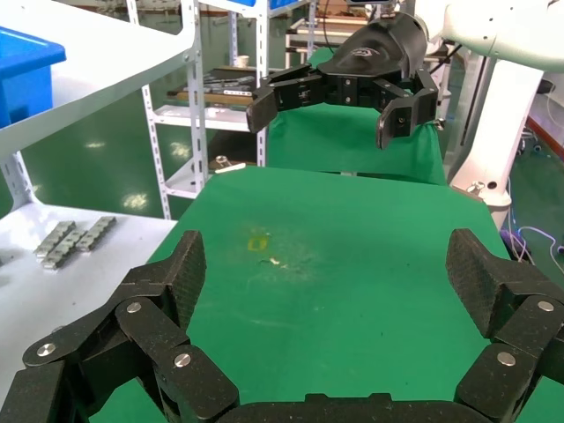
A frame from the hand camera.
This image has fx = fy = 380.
Checking: how far is the point at <508, 300> from my camera right now?
=> The depth of the point at <508, 300> is 113 mm.
Depth reading at the point at <146, 278>?
=> The point at <146, 278> sits 120 mm from the camera.
The point at <558, 296> is how far from the point at <168, 292>?
=> The Euclidean distance from the point at <168, 292> to the point at <558, 296> measures 113 mm.
the depth at the point at <126, 300>?
=> In camera coordinates, the point at <126, 300> has a depth of 110 mm.
So which is further, the point at <350, 98> or the point at <175, 341>?
=> From the camera's viewpoint, the farther of the point at <350, 98> and the point at <175, 341> is the point at <350, 98>.
how far apart the point at <350, 98> and the point at <126, 300>
=> distance from the point at <350, 98> to the point at <126, 300> is roughly 329 mm
The point at <168, 292> is how far from the camera?
=> As far as I can tell, the point at <168, 292> is 117 mm from the camera.
